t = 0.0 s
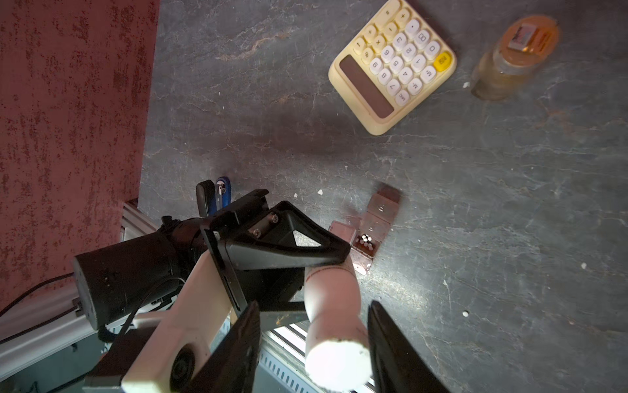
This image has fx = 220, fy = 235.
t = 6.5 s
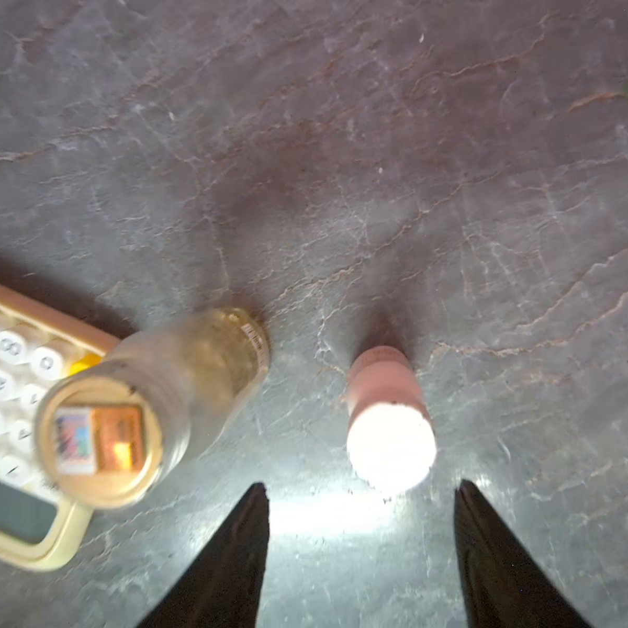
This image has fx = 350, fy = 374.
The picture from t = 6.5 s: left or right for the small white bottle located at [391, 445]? right
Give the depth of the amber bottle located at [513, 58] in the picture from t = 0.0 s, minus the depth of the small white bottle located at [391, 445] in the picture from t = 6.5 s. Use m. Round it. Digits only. 0.07
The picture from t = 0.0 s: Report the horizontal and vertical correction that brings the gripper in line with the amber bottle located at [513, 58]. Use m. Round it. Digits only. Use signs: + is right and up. 0.18, 0.10
